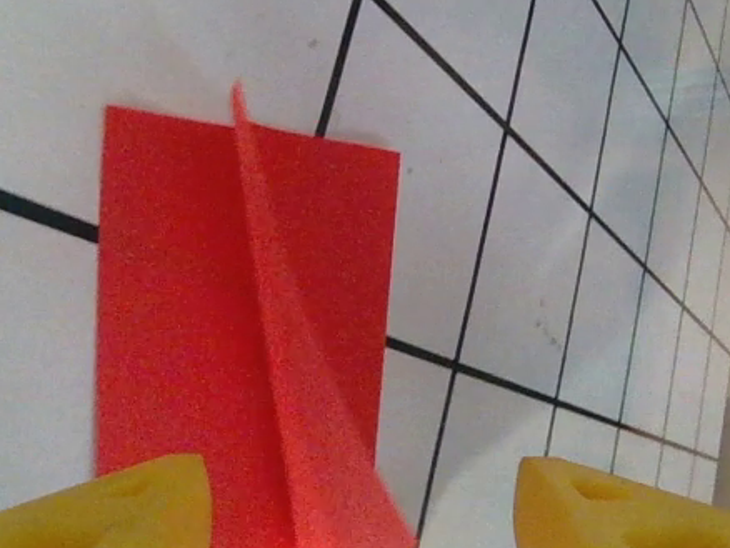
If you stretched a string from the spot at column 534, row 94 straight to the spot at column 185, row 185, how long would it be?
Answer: About 7.4 in.
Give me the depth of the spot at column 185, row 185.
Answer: Roughly 6.1 in.
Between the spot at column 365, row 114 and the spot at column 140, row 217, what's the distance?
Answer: Around 3.3 in, point to point.
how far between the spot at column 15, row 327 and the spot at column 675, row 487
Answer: Looks like 20.3 in.
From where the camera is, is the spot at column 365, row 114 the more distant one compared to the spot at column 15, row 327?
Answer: Yes.
